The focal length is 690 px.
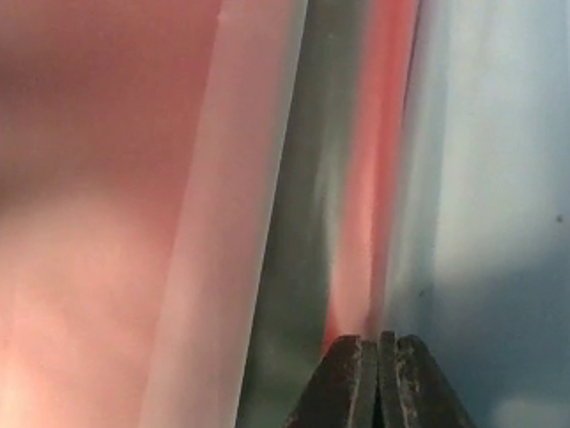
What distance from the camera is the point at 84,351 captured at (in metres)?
0.12

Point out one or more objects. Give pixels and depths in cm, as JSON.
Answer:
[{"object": "dark-striped card", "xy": [310, 183], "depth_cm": 10.4}]

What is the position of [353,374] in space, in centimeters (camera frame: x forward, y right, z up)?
(8.2, 0.8, -1.8)

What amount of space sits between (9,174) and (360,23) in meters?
0.06

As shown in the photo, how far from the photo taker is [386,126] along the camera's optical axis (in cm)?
9.9

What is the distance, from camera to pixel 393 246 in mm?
101

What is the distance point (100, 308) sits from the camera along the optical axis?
11.5 centimetres

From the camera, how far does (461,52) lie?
9.3 cm

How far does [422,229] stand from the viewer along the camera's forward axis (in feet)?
0.32

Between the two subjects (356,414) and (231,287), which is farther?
(231,287)

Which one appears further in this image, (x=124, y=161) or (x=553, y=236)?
(x=124, y=161)

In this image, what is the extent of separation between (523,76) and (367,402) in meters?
0.05

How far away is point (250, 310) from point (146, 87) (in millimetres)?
38

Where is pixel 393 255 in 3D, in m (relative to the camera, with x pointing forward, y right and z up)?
(0.101, 0.016, -0.006)

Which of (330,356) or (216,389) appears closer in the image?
(330,356)

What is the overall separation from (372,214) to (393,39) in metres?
0.03

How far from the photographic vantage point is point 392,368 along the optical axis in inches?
3.37

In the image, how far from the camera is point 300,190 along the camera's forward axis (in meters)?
0.10
